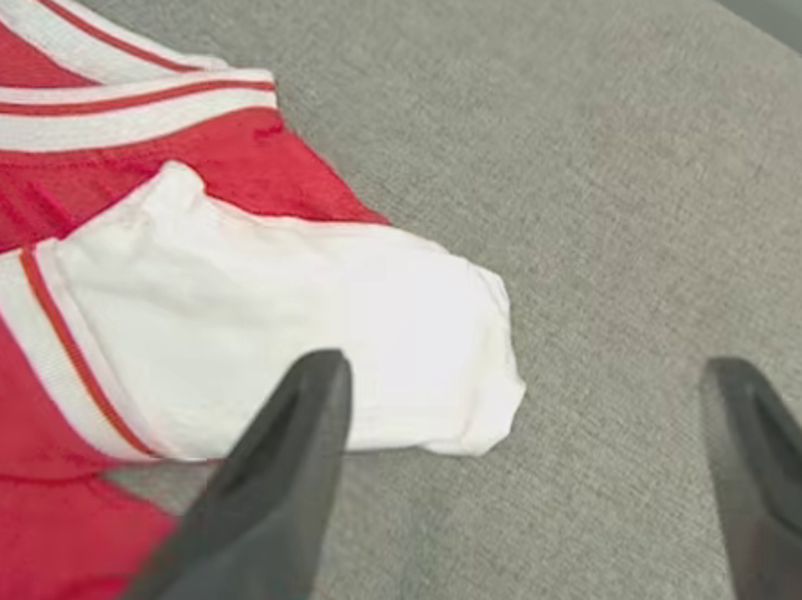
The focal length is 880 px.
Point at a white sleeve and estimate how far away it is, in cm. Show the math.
Position in the image: (162, 311)
Edges: (0, 315), (508, 305)
Span in the image = sqrt((508 - 0)**2 + (315 - 305)**2) = 508 px
Physical span ~ 13.5 cm
Distance from the camera = focal length * physical span / span in the image = 880 * 13.5 / 508 = 23.4 cm
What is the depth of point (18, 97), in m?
0.264
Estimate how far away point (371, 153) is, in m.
0.292
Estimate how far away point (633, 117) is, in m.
0.322
